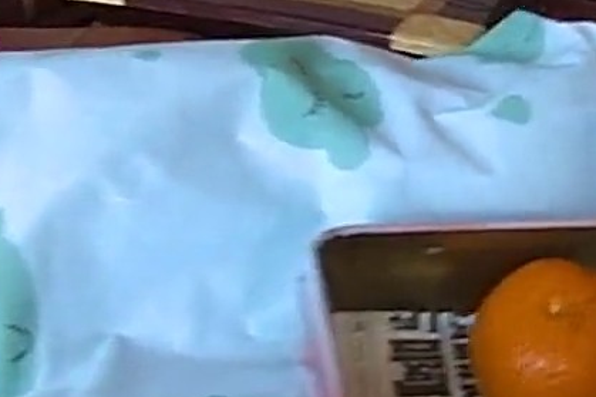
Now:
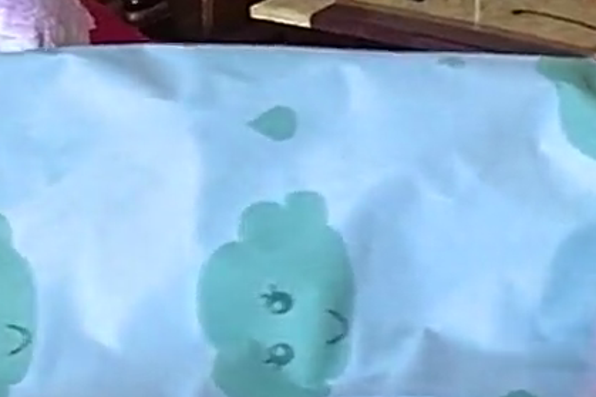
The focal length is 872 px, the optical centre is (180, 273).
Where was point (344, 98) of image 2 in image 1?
[28, 104]
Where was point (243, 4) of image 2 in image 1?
out of view
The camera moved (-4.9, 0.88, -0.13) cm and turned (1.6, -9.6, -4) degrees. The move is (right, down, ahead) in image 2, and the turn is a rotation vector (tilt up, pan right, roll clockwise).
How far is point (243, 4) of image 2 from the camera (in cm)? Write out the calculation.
Match in image 1: out of view, so can't triangulate
Depth by eye ≈ 235.6 cm
